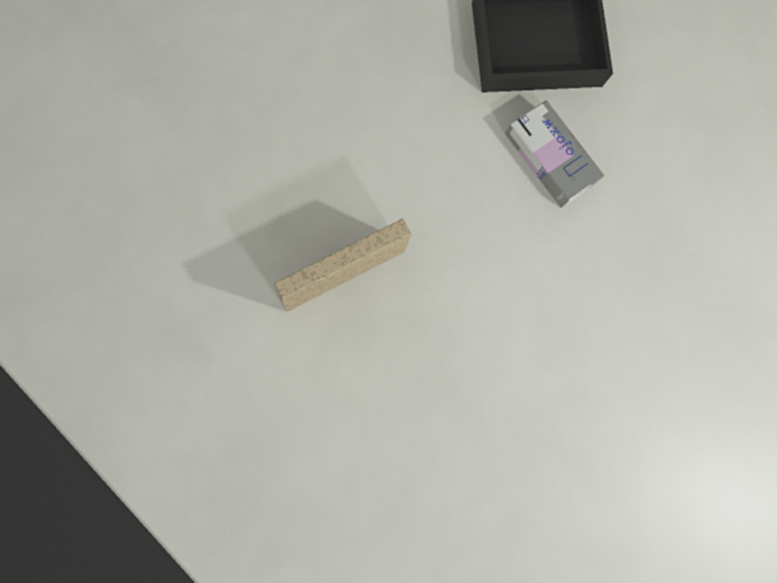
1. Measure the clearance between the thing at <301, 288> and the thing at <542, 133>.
4.0 in
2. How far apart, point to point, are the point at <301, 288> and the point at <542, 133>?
7.4 in
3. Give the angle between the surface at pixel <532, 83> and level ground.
90 deg
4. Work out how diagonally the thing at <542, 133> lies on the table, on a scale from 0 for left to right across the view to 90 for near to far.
54 deg
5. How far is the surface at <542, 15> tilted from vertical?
90 deg
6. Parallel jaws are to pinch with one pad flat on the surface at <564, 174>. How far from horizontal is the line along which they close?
90 deg
